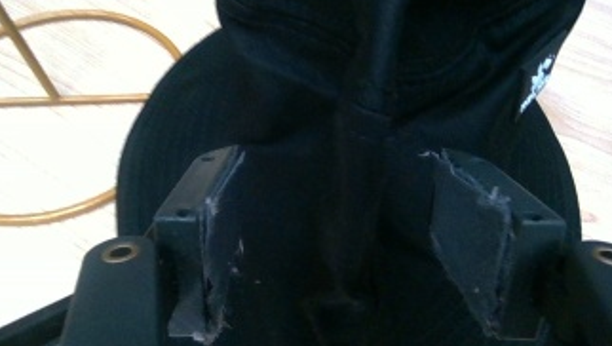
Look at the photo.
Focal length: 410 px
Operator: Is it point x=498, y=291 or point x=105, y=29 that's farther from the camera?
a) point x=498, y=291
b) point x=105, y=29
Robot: b)
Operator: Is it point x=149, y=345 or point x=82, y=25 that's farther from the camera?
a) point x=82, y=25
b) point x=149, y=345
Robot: a)
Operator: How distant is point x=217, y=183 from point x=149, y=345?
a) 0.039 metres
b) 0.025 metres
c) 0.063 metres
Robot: a)
